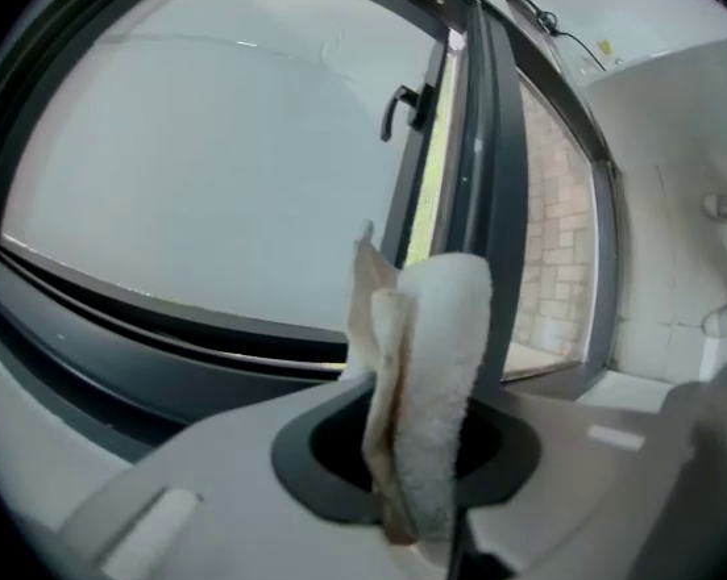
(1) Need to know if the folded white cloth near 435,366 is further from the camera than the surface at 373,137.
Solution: nope
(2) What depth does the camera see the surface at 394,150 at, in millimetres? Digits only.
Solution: 235
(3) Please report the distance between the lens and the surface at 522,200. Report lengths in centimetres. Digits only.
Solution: 12.5
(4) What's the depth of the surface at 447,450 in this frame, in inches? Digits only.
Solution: 2.8
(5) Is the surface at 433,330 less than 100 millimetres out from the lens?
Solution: yep
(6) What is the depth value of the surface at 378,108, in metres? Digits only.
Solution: 0.223
